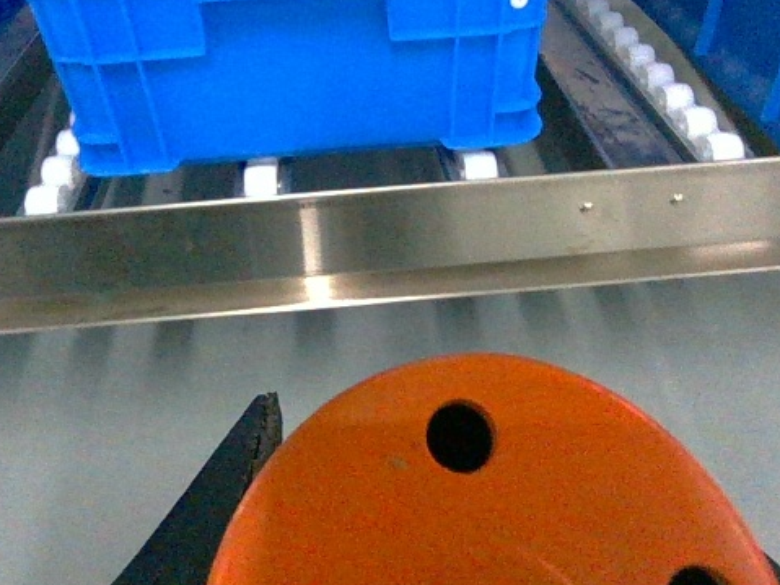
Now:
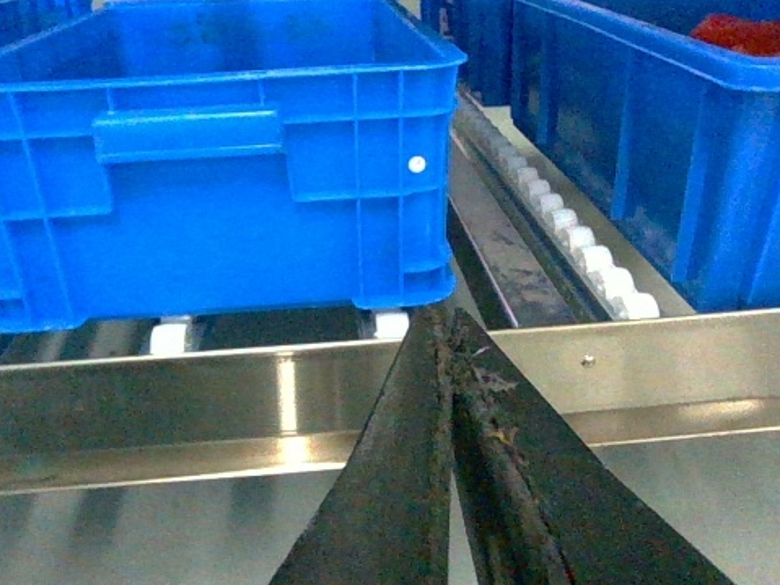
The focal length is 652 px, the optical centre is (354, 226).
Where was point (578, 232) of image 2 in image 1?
[658, 68]
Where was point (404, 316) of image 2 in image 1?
[492, 157]
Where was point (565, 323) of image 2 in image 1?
[660, 164]
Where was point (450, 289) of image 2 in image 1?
[537, 129]
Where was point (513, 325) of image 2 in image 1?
[608, 165]
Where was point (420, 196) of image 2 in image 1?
[519, 33]
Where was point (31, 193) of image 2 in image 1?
[123, 34]
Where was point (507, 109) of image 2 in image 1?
out of view
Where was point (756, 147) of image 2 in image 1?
out of view
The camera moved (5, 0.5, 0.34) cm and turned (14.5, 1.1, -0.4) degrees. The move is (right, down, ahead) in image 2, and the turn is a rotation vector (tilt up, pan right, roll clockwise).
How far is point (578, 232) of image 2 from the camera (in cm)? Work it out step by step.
In image 1: (658, 68)
Lens distortion: small
Without the rotation = (658, 68) rotated by (-14.5, -1.1, 0.4) degrees = (635, 239)
Disparity in x = 635 − 578 = 57 px
Pixels from centre = 635 − 354 = 281 px
Depth = (focal length × move right − pixels from centre × move ahead) / disparity = (652 × 5 − 281 × 0.34) / 57 = (3260 − 95.54) / 57 = 3164.46 / 57 = 55.5 cm
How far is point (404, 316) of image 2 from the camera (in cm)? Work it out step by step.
In image 1: (492, 157)
Lens distortion: small
Without the rotation = (492, 157) rotated by (-14.5, -1.1, 0.4) degrees = (480, 324)
Disparity in x = 480 − 404 = 76 px
Pixels from centre = 480 − 354 = 126 px
Depth = (focal length × move right − pixels from centre × move ahead) / disparity = (652 × 5 − 126 × 0.34) / 76 = (3260 − 42.84) / 76 = 3217.16 / 76 = 42.3 cm
